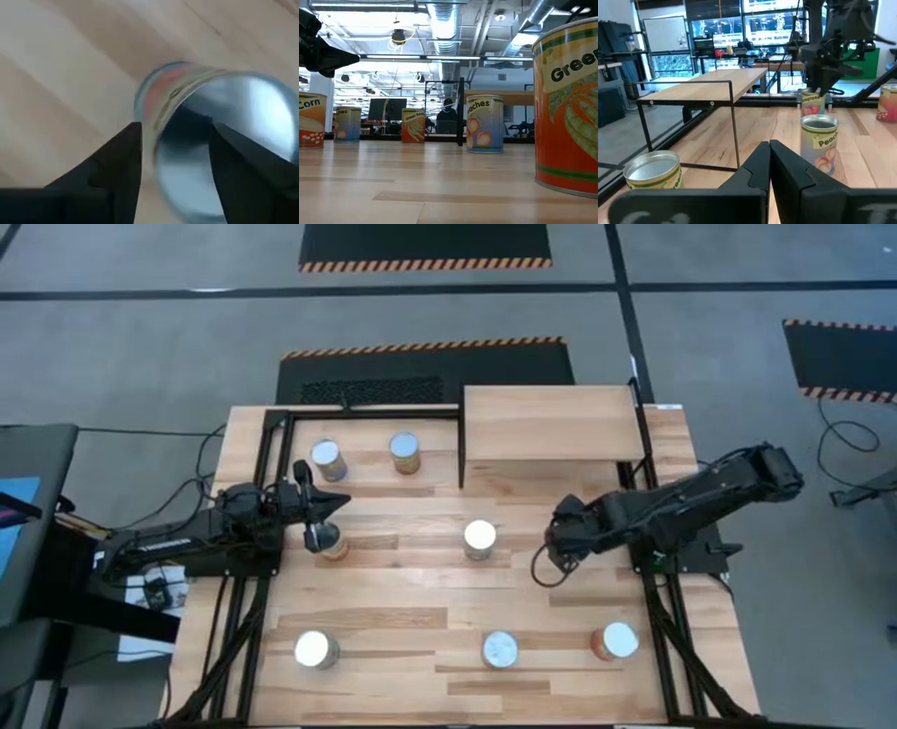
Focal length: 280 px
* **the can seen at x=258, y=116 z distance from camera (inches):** 5
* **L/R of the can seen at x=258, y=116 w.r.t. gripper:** right
